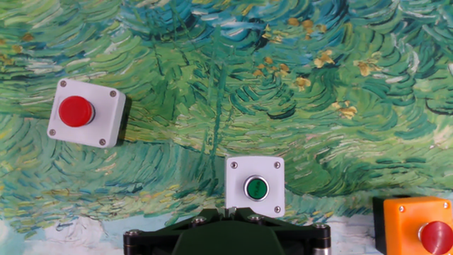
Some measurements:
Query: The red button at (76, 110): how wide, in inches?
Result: Maybe 1.4 inches.
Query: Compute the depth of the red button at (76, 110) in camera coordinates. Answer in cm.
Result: The camera is 35.6 centimeters from the red button at (76, 110).
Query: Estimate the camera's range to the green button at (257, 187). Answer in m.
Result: Looks like 0.371 meters.
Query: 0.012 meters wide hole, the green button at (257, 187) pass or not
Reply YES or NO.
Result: NO
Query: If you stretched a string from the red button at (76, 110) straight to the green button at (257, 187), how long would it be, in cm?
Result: Around 22.1 centimeters, point to point.
